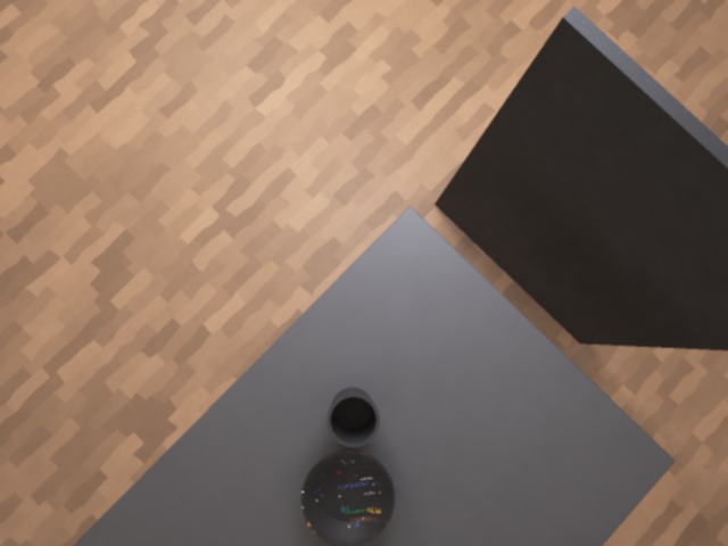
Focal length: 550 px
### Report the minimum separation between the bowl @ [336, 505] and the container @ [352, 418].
19 mm.

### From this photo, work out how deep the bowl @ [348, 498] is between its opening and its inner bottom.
28 mm.

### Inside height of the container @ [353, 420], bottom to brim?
99 mm.

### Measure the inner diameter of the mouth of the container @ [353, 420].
58 mm.

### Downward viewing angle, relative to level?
84°.

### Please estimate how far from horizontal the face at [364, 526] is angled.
49°.

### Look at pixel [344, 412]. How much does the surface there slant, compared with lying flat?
0°.

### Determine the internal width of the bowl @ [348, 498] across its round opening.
125 mm.

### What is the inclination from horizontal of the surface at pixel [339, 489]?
0°.

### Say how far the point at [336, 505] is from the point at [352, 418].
124 mm.

